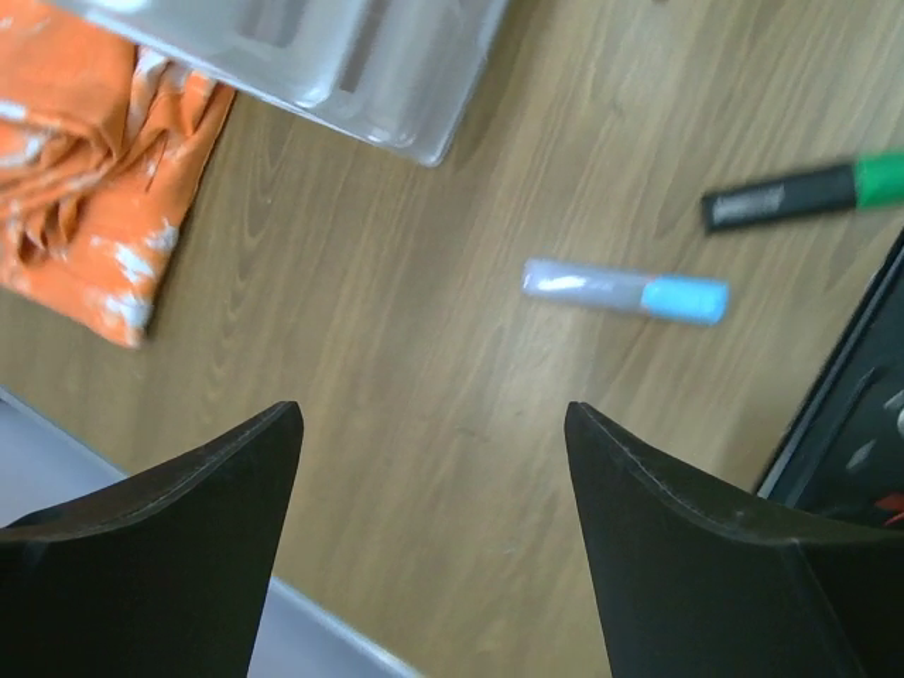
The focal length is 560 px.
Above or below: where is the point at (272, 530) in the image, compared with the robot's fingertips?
Below

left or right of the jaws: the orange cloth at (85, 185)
Left

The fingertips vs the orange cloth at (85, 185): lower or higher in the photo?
Lower

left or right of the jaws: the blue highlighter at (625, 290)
Right

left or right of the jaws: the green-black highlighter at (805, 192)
Right

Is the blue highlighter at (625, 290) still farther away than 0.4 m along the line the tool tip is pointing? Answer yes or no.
No

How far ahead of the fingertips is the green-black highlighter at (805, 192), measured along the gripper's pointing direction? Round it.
0.16 m

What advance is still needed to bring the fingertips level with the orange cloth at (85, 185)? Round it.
0.29 m

